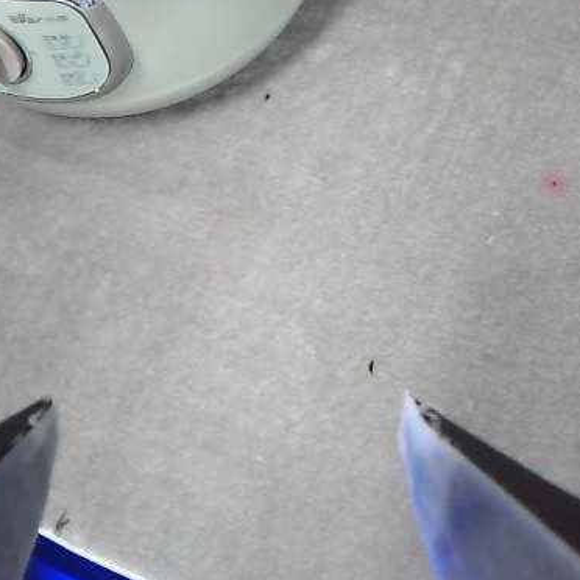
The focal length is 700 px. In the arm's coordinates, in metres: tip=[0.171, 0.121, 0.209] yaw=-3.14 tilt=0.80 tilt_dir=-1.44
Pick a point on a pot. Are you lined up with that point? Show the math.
Pot: pixel (200, 3)
Where the gripper would land if lowered vertically: (292, 520)
Error right in the image ≈ -0.035 m
Error up in the image ≈ 0.218 m
Image right, in the arm's axes = (cos(yaw), sin(yaw)) = (cos(-3.14), sin(-3.14)) = (-1.000, -0.002)
Image up, in the arm's axes = (-sin(yaw), cos(yaw)) = (0.002, -1.000)
Move = error right × image right + error up × image up = -0.035 × (-1.000, -0.002) + 0.218 × (0.002, -1.000) = (0.035, -0.218) m
Goal = tip + move = (0.171, 0.121) + (0.035, -0.218) = (0.206, -0.097) m
Length of the move = √(0.035² + (-0.218)²) = 0.221 m
Lined up (within 0.02 m)? 0.221 ≥ 0.02, so no
